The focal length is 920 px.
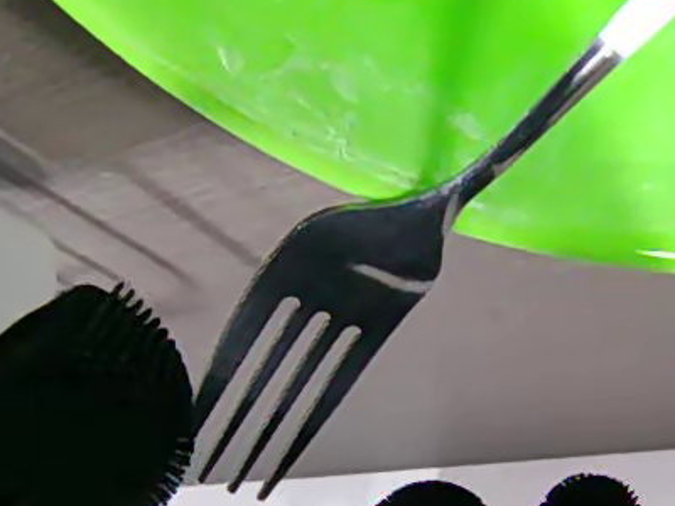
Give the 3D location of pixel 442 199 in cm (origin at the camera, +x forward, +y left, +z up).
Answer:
(12.9, -1.5, 0.7)

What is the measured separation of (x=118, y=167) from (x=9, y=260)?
0.132ft

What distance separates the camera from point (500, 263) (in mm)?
258

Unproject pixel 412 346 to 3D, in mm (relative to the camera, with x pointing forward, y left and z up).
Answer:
(318, -27, -33)

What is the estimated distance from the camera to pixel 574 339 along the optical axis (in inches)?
11.71

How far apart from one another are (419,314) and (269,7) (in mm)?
188

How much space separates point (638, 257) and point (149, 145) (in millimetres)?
134

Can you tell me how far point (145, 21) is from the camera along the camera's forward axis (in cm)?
10.8

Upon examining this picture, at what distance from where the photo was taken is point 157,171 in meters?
0.242

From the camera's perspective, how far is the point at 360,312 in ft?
0.466

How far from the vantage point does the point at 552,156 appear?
0.131 metres

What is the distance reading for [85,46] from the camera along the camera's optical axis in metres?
0.202

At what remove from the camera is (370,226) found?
133 millimetres

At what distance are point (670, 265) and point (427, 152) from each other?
41 millimetres

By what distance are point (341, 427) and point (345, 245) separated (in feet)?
0.939

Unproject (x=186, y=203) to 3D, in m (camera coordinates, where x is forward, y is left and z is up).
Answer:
(0.254, 0.039, 0.012)

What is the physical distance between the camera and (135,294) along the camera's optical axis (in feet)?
1.010
